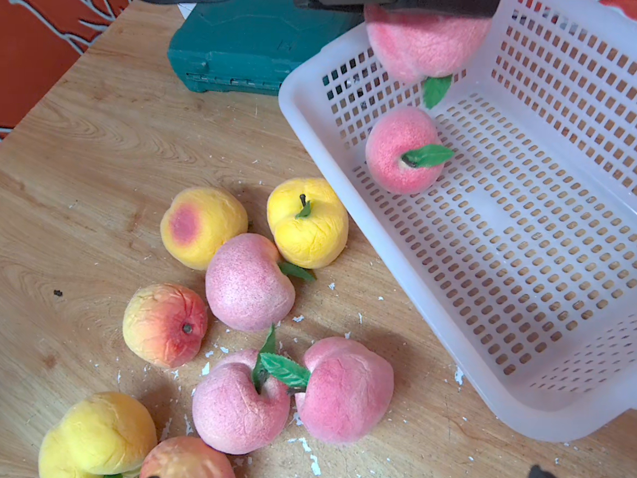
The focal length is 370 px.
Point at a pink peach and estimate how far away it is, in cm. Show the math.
Pixel: (239, 416)
Edge pixels: (210, 372), (270, 443)
Span in pixels = √((270 - 210)² + (443 - 372)²) = 93 px
Real span ≈ 6.7 cm
Distance = focal length × real span / span in pixels = 370 × 6.7 / 93 = 26.7 cm
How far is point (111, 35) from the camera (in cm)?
62.9
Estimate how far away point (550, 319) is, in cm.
31.2
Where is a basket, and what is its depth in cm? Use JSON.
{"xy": [634, 210], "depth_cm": 33.4}
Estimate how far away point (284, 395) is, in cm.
29.7
